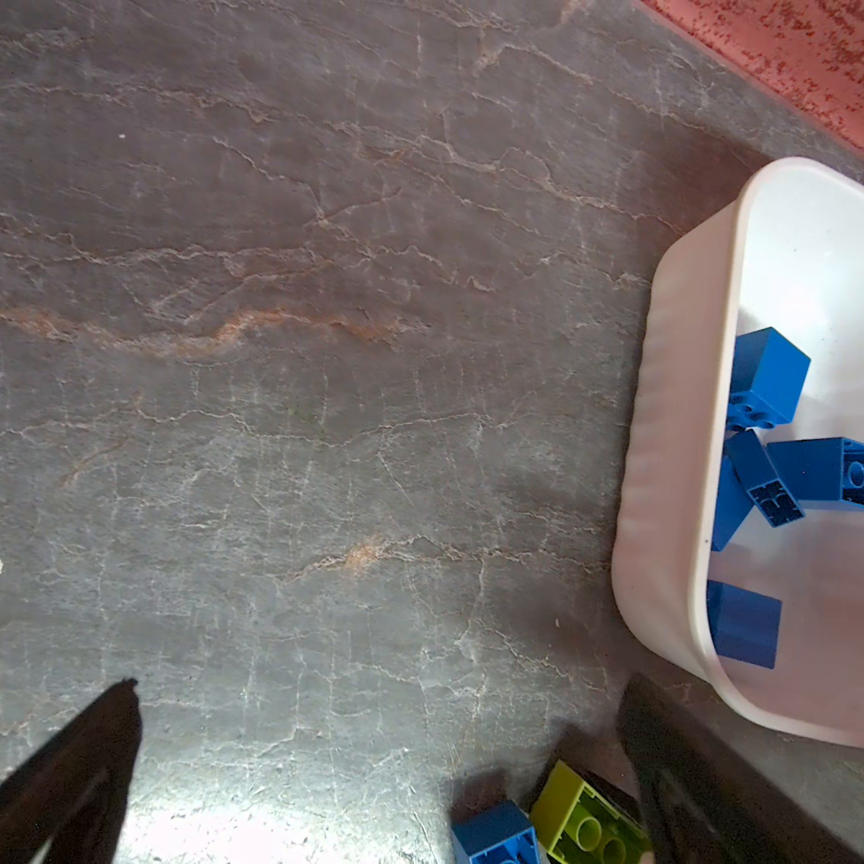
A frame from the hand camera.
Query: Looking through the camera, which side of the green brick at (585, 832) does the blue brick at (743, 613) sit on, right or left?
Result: Right
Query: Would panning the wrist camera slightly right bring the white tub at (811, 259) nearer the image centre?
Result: Yes
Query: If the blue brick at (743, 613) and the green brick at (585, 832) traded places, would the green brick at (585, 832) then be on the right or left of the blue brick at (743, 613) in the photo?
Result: Right
